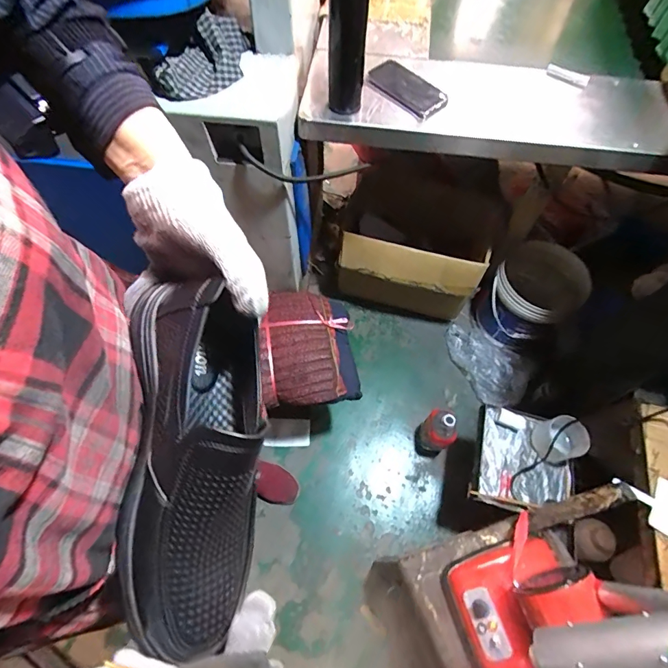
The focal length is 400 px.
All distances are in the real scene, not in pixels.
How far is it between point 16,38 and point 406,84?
74.6 centimetres

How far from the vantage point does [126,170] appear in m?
0.299

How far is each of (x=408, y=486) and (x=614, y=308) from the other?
0.784 metres

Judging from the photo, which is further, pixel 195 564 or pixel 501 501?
pixel 501 501

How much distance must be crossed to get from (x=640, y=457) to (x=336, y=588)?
0.840 metres

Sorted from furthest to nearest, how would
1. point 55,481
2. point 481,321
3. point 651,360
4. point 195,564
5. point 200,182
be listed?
point 481,321, point 651,360, point 200,182, point 195,564, point 55,481

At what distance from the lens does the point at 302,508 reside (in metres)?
1.199

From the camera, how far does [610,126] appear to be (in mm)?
825

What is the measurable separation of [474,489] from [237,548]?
79.7 cm

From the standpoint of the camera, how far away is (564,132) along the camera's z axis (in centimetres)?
90.7

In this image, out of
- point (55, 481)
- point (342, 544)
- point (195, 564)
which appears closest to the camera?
point (55, 481)

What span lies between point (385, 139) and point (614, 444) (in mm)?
896

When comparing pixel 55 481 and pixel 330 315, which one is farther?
pixel 330 315

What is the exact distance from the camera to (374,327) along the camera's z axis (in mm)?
1466

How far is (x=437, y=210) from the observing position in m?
1.406

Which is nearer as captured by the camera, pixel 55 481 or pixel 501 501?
pixel 55 481

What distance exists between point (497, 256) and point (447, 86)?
65.5 cm

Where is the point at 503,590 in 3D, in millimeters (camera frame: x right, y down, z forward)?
(321, 487, 762)

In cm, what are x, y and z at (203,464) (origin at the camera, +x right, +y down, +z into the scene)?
(-8.0, 8.0, 24.6)

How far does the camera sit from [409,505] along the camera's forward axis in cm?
118.4

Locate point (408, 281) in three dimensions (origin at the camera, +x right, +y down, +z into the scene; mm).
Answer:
(230, -162, 1237)

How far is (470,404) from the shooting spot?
1350 millimetres

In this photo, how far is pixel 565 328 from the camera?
1280 mm
